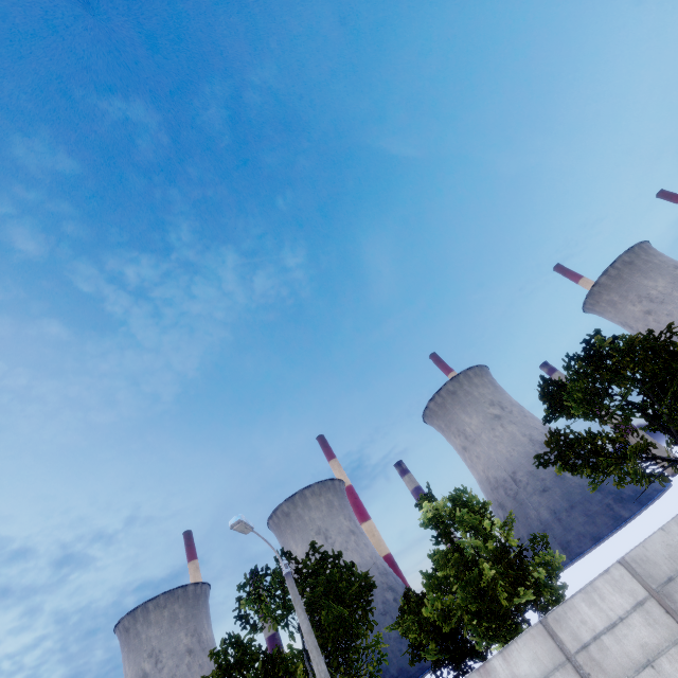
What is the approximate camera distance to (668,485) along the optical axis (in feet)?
216

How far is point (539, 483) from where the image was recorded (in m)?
71.8

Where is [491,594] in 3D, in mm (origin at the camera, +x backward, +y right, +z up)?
(-11258, 5048, -8496)

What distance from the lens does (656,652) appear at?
8852mm

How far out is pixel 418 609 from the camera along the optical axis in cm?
1498

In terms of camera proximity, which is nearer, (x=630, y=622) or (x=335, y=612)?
(x=630, y=622)

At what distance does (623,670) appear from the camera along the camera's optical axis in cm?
888

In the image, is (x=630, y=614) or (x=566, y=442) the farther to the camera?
(x=566, y=442)

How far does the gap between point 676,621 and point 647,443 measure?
313 inches

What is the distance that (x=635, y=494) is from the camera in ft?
208

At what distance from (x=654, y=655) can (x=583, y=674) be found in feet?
6.07

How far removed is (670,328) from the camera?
13633 millimetres

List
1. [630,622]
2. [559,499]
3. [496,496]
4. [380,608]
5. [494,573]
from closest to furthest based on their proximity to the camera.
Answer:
[630,622]
[494,573]
[559,499]
[380,608]
[496,496]

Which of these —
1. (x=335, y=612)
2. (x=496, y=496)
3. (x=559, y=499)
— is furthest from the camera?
(x=496, y=496)

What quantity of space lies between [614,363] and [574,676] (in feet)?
35.0

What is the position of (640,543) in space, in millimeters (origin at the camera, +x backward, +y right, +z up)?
(-10031, 8918, -6066)

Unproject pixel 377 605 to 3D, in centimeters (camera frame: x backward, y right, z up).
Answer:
(-7269, 829, -5713)

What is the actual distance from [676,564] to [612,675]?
3466mm

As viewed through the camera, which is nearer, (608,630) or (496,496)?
(608,630)

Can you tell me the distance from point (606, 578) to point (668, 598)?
1.37 m

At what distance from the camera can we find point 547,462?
15.4 metres

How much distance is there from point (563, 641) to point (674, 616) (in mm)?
2909

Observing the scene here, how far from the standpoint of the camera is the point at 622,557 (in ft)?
32.7
